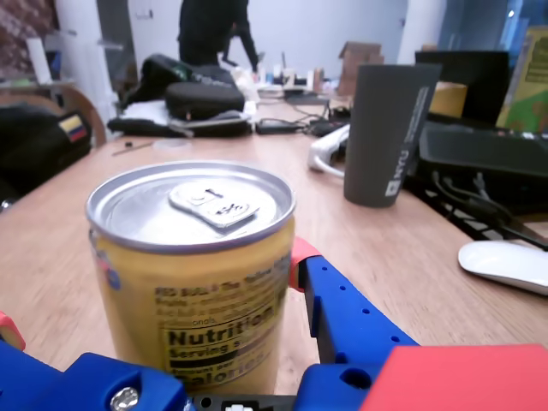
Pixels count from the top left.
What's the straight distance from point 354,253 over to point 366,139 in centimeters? 11.3 centimetres
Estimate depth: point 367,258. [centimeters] 22.8 centimetres
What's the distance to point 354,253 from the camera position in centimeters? 23.3 centimetres
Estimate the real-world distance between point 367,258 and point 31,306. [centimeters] 23.0 centimetres
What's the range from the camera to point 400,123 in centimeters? 25.7 centimetres
